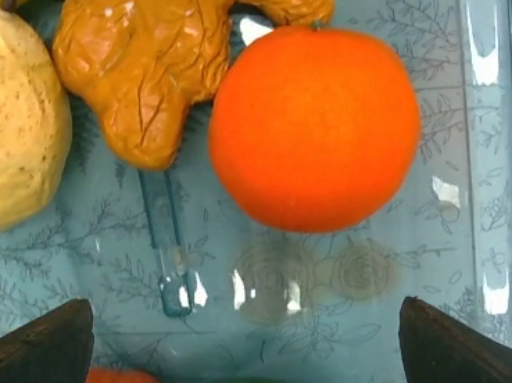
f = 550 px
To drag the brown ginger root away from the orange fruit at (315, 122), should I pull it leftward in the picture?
yes
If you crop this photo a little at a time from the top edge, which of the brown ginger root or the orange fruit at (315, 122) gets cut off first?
the brown ginger root
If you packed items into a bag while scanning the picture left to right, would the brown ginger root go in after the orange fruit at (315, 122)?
no
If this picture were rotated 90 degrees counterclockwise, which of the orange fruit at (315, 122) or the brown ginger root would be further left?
the brown ginger root
